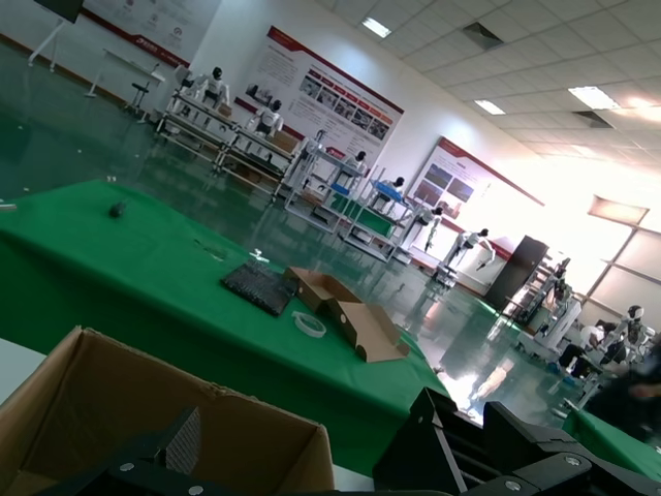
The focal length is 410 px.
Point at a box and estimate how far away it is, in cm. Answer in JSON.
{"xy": [370, 331], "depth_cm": 119.4}
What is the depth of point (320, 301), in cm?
117.8
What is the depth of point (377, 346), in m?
1.153
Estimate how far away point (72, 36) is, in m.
6.476
